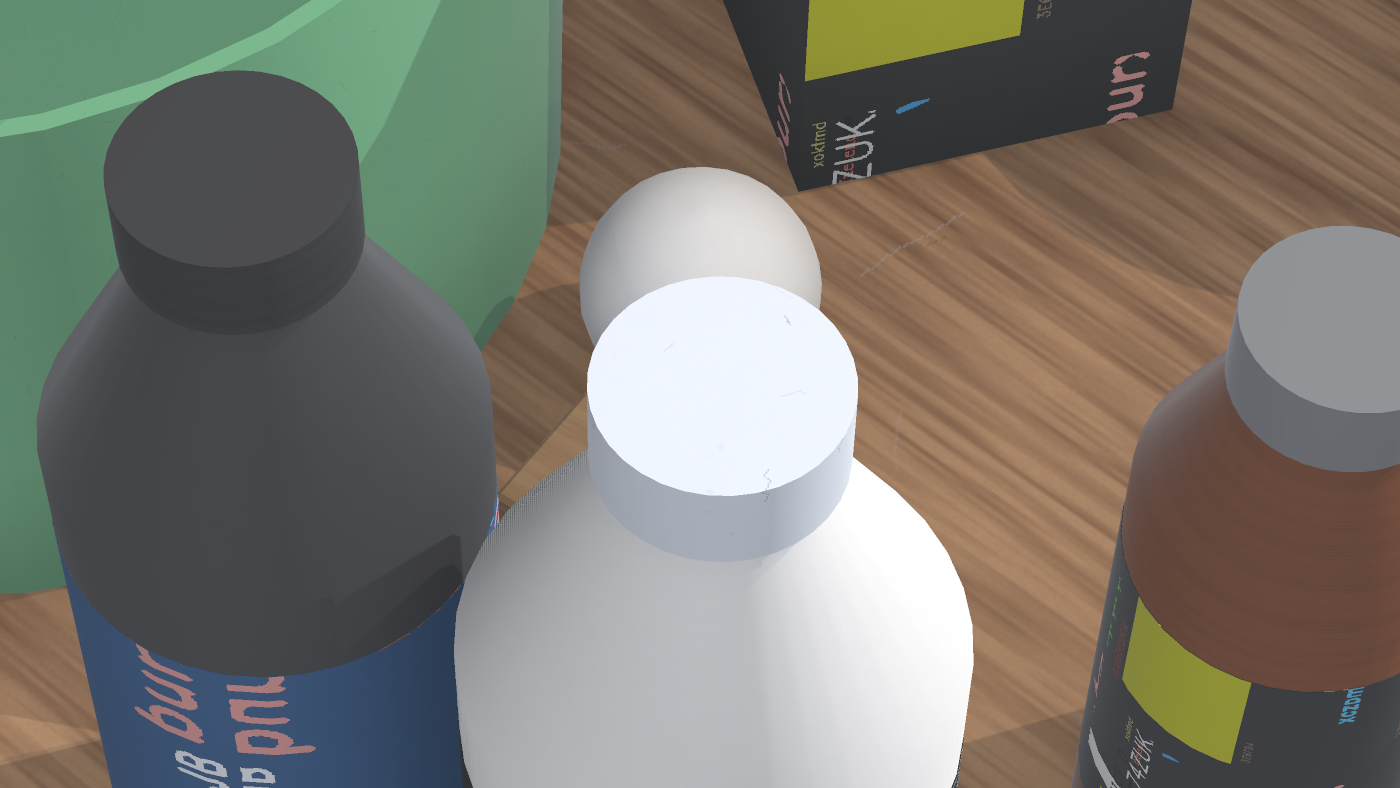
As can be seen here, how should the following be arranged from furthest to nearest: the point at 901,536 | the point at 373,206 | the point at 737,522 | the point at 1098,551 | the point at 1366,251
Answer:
the point at 1098,551 → the point at 373,206 → the point at 1366,251 → the point at 901,536 → the point at 737,522

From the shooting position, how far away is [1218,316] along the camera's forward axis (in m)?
0.64

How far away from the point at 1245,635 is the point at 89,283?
0.17m

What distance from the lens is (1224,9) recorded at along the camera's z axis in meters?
0.68

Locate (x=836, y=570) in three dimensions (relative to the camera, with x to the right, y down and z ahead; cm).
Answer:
(1.6, 2.0, 42.8)

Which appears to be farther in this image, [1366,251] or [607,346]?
[1366,251]

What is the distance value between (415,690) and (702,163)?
18.5 cm

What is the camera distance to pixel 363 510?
18.23 inches

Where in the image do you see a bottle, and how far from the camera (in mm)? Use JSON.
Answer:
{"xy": [264, 461], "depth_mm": 455}

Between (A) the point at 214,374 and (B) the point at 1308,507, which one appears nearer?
(A) the point at 214,374

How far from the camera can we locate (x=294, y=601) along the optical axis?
46.5 cm

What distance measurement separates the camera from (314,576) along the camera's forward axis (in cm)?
46.4

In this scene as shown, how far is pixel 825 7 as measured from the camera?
0.61m

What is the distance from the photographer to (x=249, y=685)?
48.0 centimetres

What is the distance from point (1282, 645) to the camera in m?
0.50

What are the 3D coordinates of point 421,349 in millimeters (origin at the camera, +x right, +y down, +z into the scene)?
(-35, -6, 468)

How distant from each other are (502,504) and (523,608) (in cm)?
12.9

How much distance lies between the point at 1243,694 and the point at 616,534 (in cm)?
12.1
